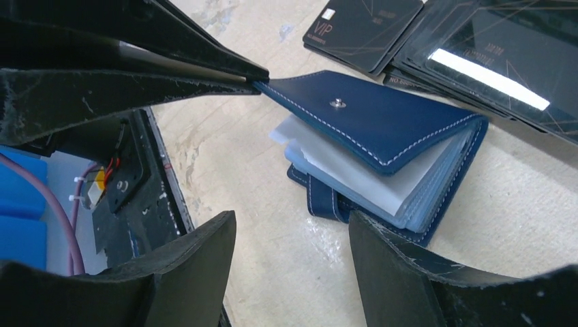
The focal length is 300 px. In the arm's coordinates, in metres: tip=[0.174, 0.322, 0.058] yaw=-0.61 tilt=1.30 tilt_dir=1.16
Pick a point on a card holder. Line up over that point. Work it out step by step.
Card holder: pixel (382, 143)
Going straight down, the gripper lands at: (336, 235)
Gap right in the image ≈ 0.055 m
Gap up in the image ≈ 0.019 m
Image right, in the arm's axes = (cos(yaw), sin(yaw)) = (cos(-0.61), sin(-0.61)) = (0.820, -0.573)
Image up, in the arm's axes = (-sin(yaw), cos(yaw)) = (0.573, 0.820)
Move = gap right * image right + gap up * image up = 0.055 * (0.820, -0.573) + 0.019 * (0.573, 0.820) = (0.056, -0.016) m
Target = tip + move = (0.174, 0.322) + (0.056, -0.016) = (0.230, 0.306) m
Length of the move = sqrt(0.056^2 + (-0.016)^2) = 0.058 m
Lined up before the move (within 0.02 m)? 0.058 >= 0.02, so no
